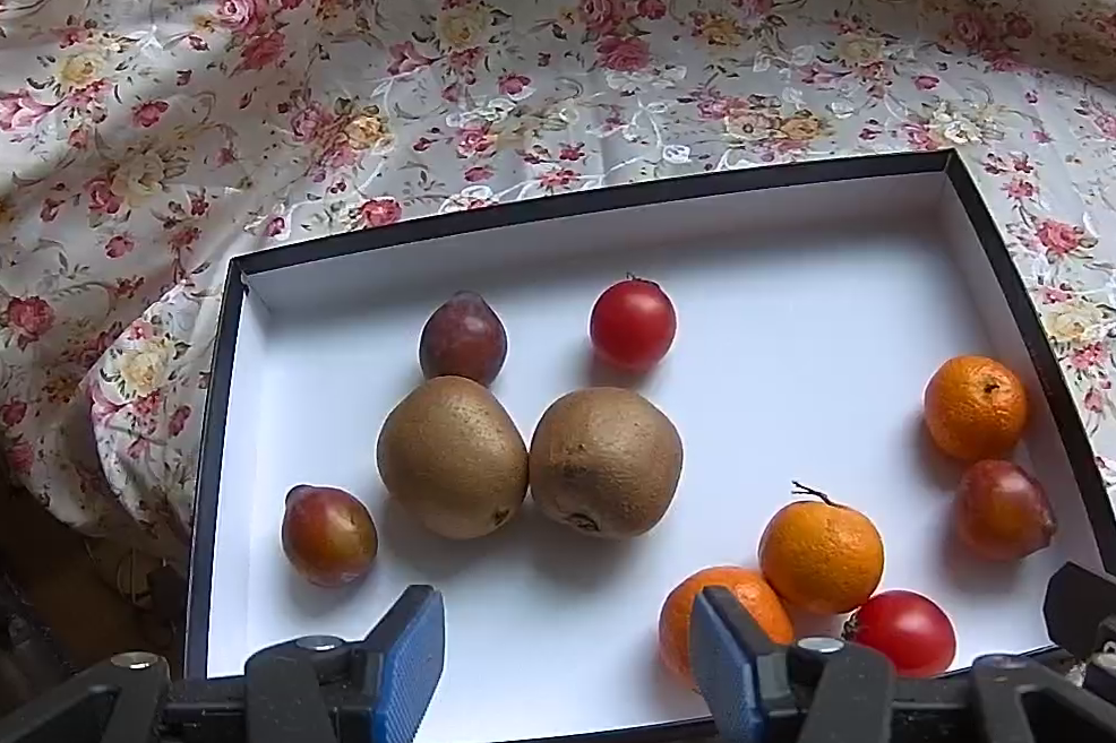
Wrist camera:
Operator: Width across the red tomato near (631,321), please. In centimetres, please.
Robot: ~3.3 cm
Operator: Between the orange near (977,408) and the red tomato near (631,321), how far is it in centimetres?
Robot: ~13.4 cm
